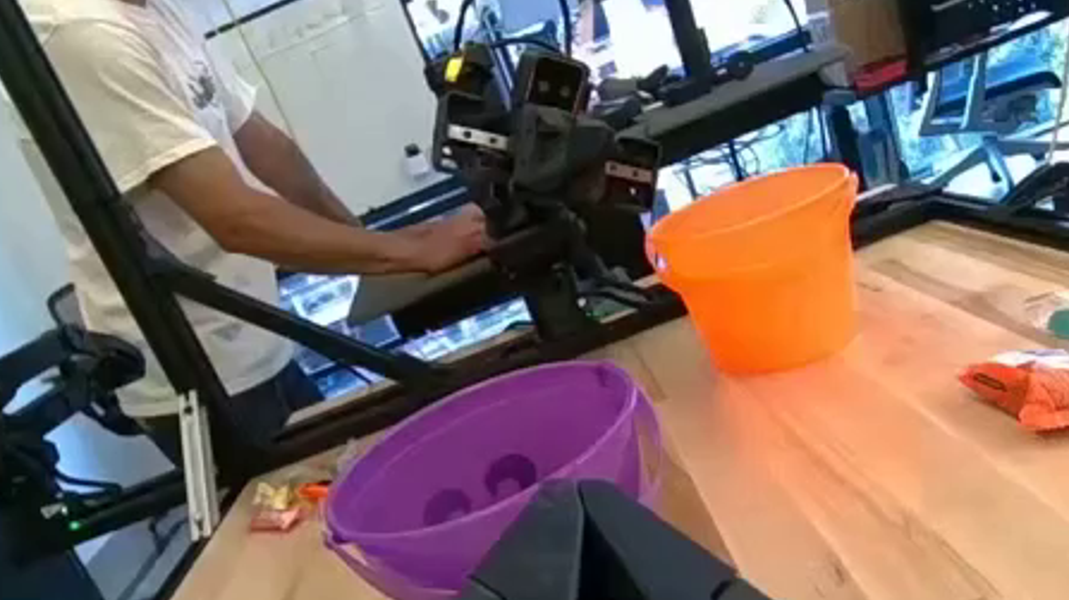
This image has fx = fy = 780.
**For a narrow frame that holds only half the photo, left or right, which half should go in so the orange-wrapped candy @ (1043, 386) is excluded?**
left

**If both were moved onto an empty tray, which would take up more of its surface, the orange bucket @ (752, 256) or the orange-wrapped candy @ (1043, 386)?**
the orange bucket

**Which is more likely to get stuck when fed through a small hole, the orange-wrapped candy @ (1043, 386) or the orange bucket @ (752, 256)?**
the orange bucket

